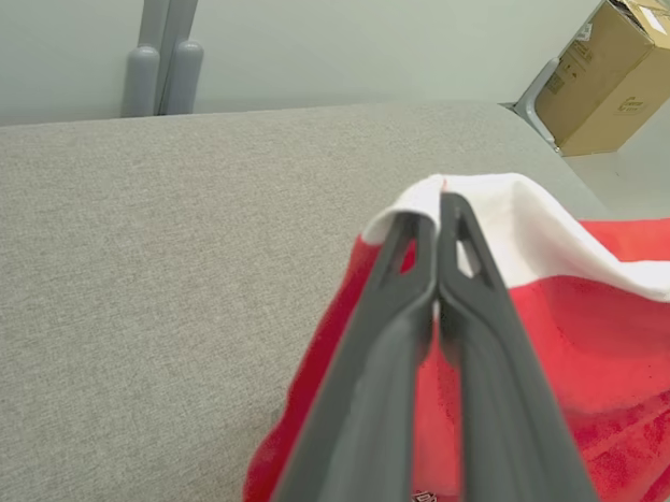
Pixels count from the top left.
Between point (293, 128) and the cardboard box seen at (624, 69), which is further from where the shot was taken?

the cardboard box seen at (624, 69)

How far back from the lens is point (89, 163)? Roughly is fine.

42 cm

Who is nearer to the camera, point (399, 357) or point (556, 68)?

point (399, 357)

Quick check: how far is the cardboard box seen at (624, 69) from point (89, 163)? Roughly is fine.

118 cm

